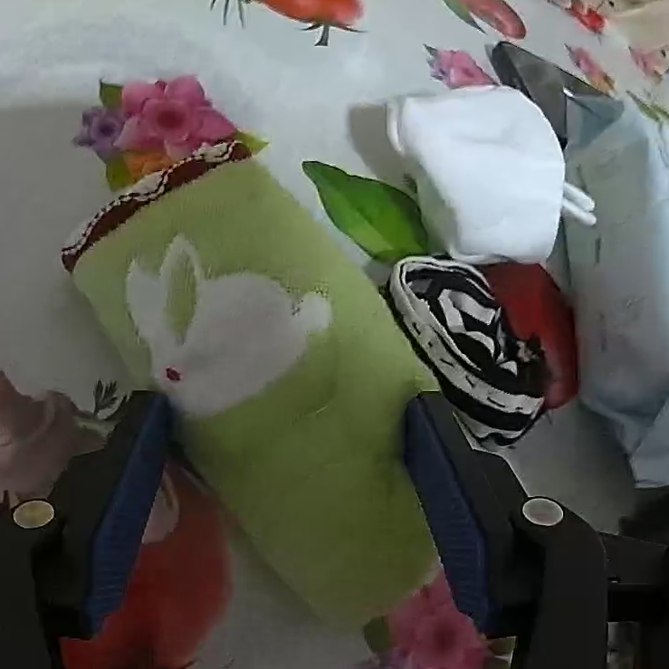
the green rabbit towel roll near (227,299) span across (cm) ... 5
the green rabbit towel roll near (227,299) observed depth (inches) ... 5
